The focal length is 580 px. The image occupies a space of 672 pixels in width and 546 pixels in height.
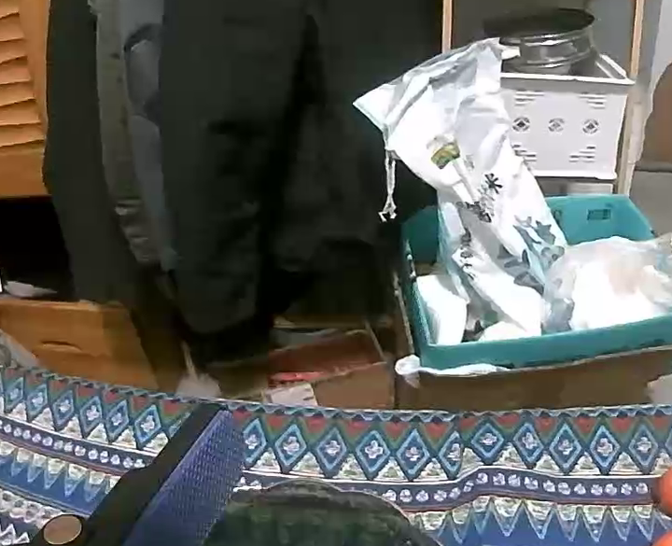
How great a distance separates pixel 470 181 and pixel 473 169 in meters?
0.051

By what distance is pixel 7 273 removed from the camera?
98.8 cm

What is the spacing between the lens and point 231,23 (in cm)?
55.1

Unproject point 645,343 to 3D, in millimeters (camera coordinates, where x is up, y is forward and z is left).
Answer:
(-88, 607, -363)

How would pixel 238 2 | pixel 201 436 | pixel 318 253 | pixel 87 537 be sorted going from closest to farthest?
pixel 87 537
pixel 201 436
pixel 238 2
pixel 318 253

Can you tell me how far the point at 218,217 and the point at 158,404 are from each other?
0.219 meters

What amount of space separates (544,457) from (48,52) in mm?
708

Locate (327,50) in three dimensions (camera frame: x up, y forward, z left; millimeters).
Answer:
(247, 613, 18)

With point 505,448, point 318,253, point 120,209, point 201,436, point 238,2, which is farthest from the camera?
point 318,253

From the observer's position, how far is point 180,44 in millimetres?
553

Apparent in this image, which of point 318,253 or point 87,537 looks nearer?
point 87,537

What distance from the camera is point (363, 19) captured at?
2.032 ft

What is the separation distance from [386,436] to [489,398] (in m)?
0.207

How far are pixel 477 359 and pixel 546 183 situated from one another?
364mm

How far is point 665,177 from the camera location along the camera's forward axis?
1.584 m

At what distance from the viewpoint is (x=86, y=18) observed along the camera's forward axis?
58.0cm

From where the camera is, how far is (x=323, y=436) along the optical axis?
0.495m

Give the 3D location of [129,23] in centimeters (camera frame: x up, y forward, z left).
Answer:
(26.0, 55.7, 23.9)

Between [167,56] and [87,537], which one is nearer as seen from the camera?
[87,537]

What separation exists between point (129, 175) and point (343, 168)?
0.261 m

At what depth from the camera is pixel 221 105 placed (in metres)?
0.569

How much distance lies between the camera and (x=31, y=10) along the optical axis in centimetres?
62.5

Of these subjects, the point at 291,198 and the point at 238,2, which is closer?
the point at 238,2
